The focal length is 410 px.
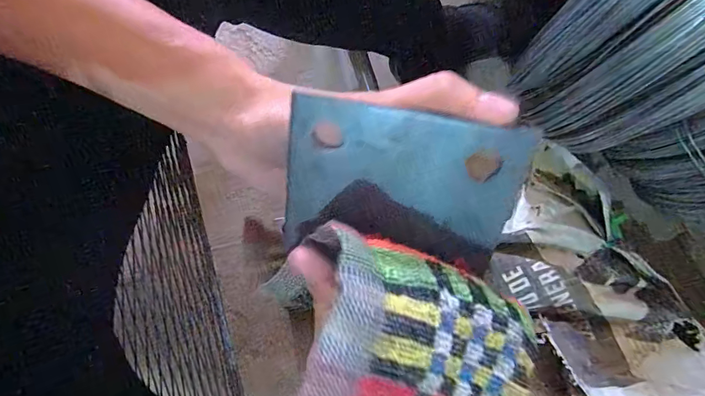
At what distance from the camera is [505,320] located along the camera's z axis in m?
0.168

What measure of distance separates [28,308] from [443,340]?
17.72 inches

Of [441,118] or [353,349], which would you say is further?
[441,118]

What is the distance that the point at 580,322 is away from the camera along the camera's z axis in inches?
20.08

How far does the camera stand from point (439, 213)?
185 mm

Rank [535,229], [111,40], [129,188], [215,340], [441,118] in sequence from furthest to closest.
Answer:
1. [535,229]
2. [129,188]
3. [215,340]
4. [111,40]
5. [441,118]

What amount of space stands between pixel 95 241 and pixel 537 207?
519mm

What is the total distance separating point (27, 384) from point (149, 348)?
0.109 meters

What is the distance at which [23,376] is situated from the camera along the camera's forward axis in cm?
40.4

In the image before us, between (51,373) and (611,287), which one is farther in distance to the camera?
(611,287)

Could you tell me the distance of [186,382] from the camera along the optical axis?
0.429 metres

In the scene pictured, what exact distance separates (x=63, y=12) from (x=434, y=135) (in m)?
0.180

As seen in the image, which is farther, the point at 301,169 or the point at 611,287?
the point at 611,287

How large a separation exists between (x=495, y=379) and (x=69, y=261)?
1.476 feet

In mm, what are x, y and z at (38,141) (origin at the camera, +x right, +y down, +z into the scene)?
(-308, -55, 402)

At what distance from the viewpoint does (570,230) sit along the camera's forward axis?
0.505 metres

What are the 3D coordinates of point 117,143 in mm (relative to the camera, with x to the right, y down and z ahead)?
(-248, -58, 434)

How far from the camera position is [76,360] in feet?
1.409

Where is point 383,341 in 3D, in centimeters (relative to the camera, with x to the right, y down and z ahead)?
(1.1, 4.9, 14.1)

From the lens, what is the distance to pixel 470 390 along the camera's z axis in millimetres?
161

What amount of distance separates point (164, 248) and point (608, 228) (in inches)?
21.02

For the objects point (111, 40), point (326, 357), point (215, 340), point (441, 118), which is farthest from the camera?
point (215, 340)

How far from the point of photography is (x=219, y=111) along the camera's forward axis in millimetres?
201
